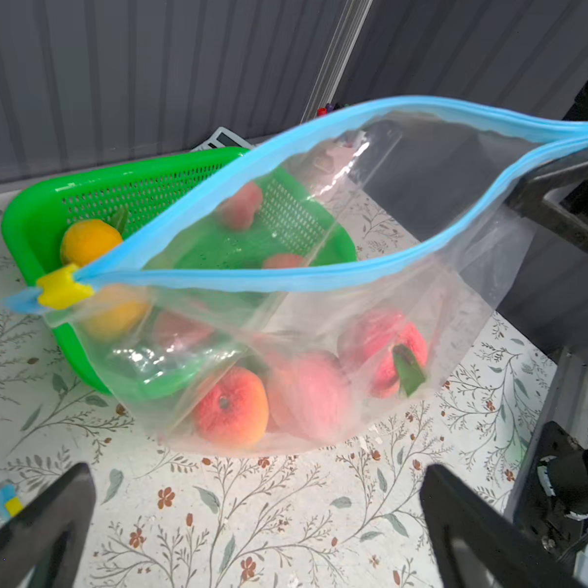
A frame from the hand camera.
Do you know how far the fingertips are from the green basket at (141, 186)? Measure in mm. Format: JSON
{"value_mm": 405}

